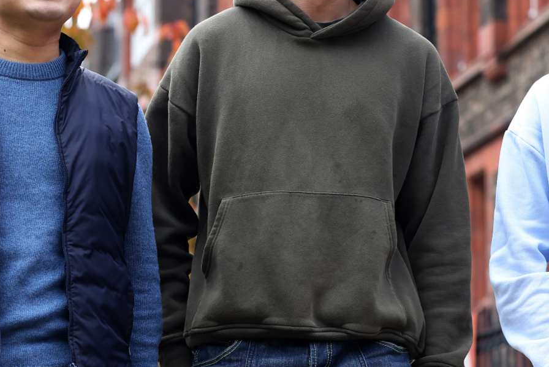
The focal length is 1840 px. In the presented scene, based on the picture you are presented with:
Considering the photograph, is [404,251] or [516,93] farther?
[516,93]

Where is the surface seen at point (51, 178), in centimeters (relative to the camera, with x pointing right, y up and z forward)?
(-53, 1, 436)

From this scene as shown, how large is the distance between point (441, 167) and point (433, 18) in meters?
20.9

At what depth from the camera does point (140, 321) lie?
452cm

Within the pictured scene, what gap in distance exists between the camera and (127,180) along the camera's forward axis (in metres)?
4.48

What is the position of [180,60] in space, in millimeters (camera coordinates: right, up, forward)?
(-248, 324, 4829)

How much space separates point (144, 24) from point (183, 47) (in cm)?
645

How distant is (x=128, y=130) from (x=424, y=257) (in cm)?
83

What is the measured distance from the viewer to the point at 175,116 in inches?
190

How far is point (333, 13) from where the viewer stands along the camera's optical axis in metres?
4.84

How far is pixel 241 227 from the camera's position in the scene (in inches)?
179

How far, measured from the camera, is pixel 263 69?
4704mm

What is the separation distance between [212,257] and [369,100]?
0.57m

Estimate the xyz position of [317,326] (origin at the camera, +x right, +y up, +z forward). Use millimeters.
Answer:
(104, -343, 4445)

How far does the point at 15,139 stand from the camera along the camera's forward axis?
14.4 ft

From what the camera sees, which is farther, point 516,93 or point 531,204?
point 516,93

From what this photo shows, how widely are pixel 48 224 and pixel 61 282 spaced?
0.46 feet

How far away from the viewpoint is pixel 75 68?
180 inches

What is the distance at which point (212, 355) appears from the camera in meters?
4.54

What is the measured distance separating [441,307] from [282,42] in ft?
2.60

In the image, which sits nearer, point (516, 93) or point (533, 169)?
point (533, 169)
